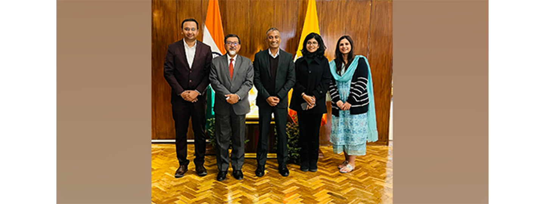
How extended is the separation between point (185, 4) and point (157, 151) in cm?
201

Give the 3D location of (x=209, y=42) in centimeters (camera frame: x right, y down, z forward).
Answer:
(-81, -76, 407)

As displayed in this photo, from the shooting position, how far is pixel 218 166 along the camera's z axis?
3121mm

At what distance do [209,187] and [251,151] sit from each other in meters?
1.06

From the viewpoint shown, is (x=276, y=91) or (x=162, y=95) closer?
(x=276, y=91)

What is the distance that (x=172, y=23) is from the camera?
4.38 metres

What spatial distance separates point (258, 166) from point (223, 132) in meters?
0.52

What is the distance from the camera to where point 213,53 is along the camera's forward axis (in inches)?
160

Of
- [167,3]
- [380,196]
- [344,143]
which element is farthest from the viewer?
[167,3]

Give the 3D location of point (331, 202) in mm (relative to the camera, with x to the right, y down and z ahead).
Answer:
(476, 811, 2578)

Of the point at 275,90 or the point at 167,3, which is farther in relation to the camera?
the point at 167,3

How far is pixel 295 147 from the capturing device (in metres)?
3.70

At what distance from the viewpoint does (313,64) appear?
3.17 meters

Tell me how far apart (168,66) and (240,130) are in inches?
35.3

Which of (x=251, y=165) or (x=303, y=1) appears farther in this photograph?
(x=303, y=1)

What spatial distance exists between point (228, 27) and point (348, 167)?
7.96 ft

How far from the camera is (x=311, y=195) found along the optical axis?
2.71 metres

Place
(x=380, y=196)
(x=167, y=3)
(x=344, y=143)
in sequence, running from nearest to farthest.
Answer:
(x=380, y=196) < (x=344, y=143) < (x=167, y=3)

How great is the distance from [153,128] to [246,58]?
2258 millimetres

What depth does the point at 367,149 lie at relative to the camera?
440cm

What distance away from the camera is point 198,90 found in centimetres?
299

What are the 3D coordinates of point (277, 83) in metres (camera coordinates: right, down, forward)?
(0.05, -0.18, 3.08)

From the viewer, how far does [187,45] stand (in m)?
3.03
